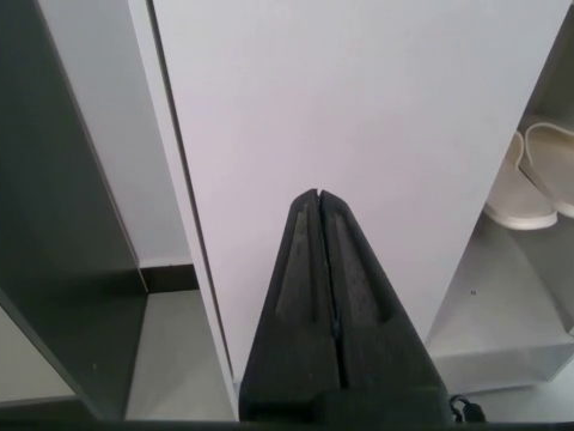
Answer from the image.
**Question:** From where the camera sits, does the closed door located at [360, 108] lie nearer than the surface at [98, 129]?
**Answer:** Yes.

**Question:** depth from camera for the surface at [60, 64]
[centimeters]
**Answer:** 46.2 cm.

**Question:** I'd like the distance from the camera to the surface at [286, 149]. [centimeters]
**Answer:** 27.3 cm.

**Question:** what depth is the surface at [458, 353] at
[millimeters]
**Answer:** 518 mm.

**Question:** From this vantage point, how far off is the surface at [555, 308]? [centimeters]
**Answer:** 54.8 cm.

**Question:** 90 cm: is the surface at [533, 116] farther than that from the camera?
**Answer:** No.

